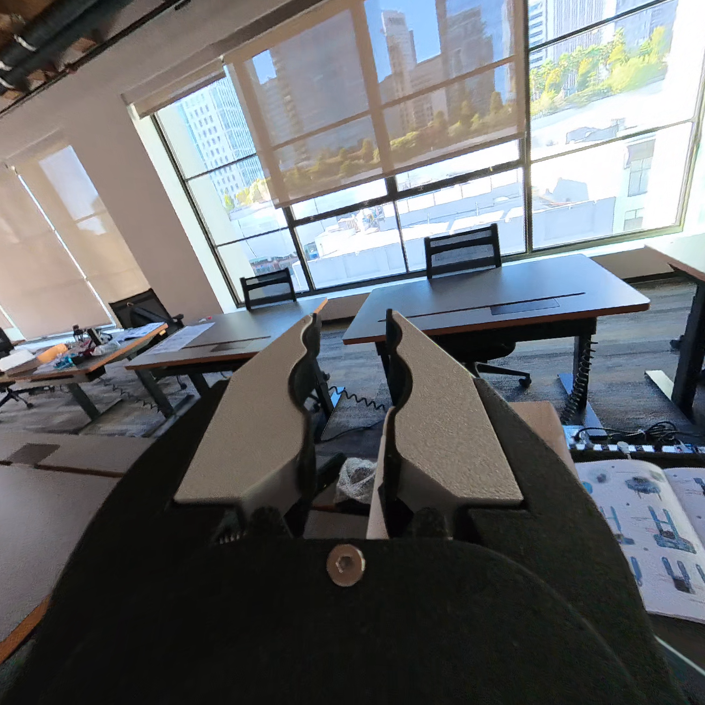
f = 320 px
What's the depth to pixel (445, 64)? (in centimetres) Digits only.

259

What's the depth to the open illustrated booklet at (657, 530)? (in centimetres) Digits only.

57

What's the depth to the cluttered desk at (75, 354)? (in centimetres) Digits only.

246

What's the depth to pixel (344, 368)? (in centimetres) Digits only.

288

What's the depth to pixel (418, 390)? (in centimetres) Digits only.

9

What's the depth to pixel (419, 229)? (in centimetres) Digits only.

334

